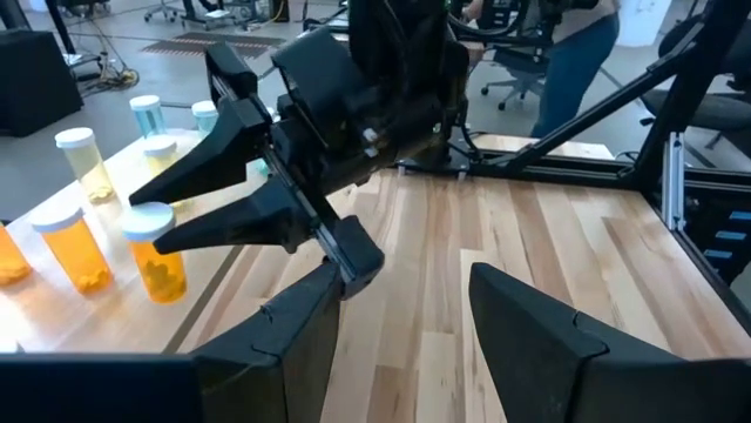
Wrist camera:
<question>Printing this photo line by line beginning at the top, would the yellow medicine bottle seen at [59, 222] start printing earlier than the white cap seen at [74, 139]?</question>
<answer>no</answer>
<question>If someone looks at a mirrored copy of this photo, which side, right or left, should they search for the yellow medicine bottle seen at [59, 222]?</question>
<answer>right</answer>
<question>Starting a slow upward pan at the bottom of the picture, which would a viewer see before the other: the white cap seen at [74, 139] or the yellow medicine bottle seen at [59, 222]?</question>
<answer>the yellow medicine bottle</answer>
